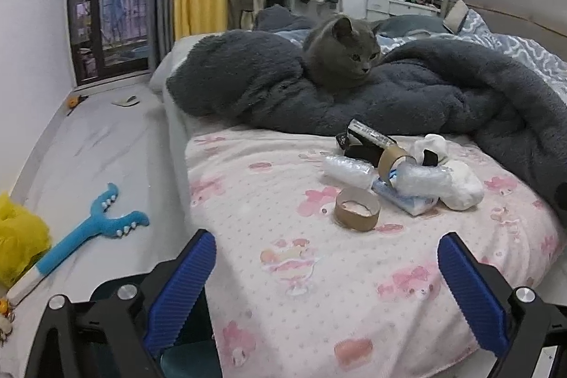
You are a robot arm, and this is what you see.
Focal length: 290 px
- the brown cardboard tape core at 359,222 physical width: 4.5 centimeters
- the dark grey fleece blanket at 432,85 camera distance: 53.8 centimeters
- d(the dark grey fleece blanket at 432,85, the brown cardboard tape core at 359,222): 37.5 centimeters
